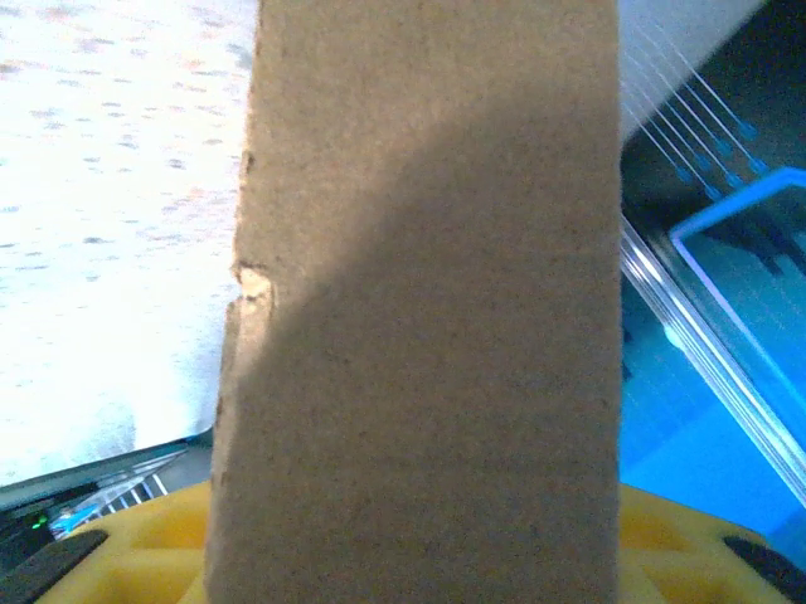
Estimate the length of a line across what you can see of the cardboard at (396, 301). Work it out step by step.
Physical size ≈ 3.9 cm
Endpoints: (237, 301), (617, 301)
Size in pixels = 617 − 237 = 380 px
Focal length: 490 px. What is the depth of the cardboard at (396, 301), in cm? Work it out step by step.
Depth = focal length × physical size ÷ size in pixels = 490 × 3.9 ÷ 380 = 5.0 cm
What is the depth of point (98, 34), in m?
0.09
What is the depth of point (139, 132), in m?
0.12
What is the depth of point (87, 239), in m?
0.15
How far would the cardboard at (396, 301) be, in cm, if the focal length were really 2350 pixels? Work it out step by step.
Depth = focal length × physical size ÷ size in pixels = 2350 × 3.9 ÷ 380 = 24.1 cm
